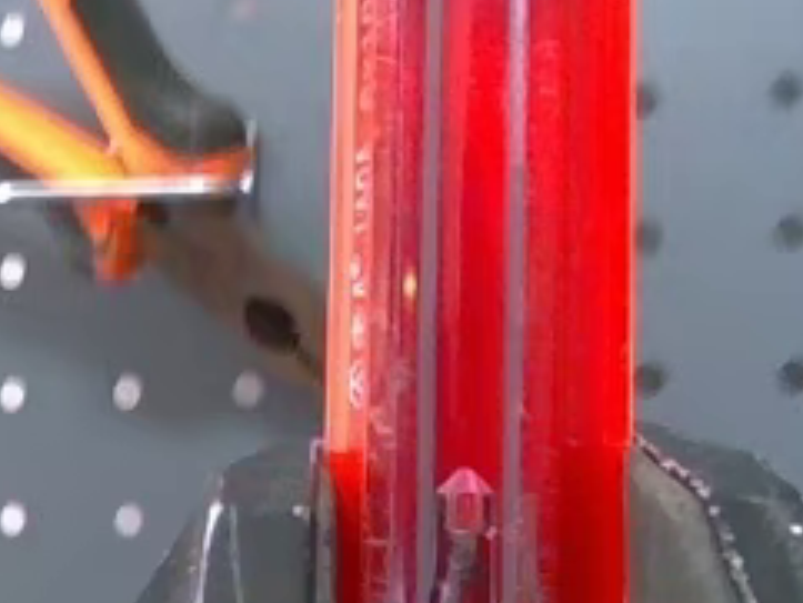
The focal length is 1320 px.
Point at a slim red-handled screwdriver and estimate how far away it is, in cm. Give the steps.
Pixel: (484, 124)
Opposite edges: (327, 453), (623, 456)
Span in pixels = sqrt((623 - 327)^2 + (456 - 453)^2) = 296 px
True span ≈ 2.3 cm
Depth = focal length * true span / span in pixels = 1320 * 2.3 / 296 = 10.3 cm
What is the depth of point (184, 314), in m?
0.24
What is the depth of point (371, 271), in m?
0.10
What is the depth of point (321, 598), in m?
0.08
